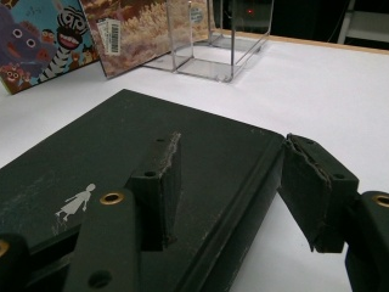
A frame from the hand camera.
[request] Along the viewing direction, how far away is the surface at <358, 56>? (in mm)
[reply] Roughly 352 mm.
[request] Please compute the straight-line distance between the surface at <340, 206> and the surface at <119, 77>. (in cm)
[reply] About 32.6 cm apart.
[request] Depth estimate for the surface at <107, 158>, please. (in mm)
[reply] Somewhere near 172 mm.
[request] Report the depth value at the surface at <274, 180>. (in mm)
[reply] It's roughly 159 mm from the lens.
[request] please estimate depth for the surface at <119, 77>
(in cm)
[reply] 34.7 cm from the camera.
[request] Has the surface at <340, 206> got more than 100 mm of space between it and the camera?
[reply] no
